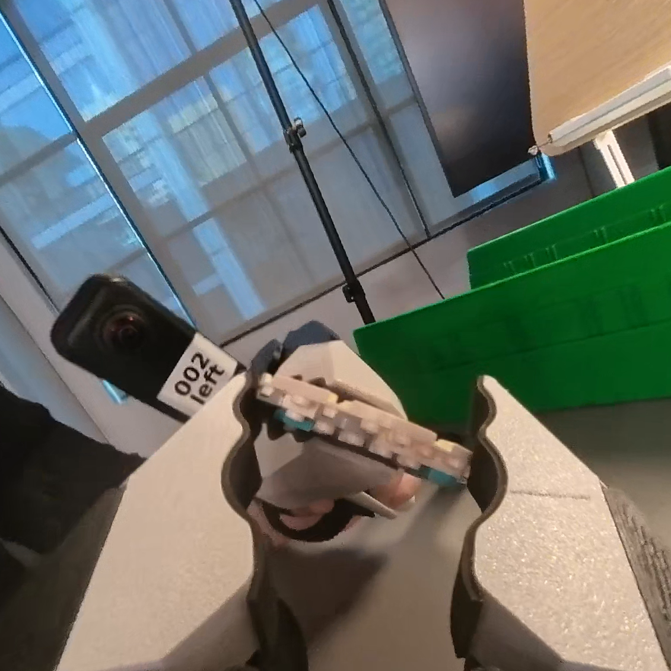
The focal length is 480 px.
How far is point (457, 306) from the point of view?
32.9 centimetres

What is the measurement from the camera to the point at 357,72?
2.863 m

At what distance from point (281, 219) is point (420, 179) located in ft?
2.734

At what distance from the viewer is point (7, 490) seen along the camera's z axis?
367 mm

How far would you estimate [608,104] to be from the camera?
0.479 meters

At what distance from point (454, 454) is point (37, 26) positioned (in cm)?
358.3

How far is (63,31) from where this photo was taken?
292.7cm

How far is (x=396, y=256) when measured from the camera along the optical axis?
9.614 feet

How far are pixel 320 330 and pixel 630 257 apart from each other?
0.170 meters

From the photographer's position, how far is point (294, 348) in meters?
0.219

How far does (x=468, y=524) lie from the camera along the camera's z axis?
25.1cm

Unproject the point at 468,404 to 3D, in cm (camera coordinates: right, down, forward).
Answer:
(10.7, 5.7, 37.2)

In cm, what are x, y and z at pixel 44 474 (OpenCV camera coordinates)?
(-23.7, 11.7, 39.3)

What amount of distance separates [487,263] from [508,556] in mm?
484

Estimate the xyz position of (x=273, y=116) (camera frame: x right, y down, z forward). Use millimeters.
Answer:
(-324, -1155, 2915)

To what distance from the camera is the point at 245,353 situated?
121.14 inches
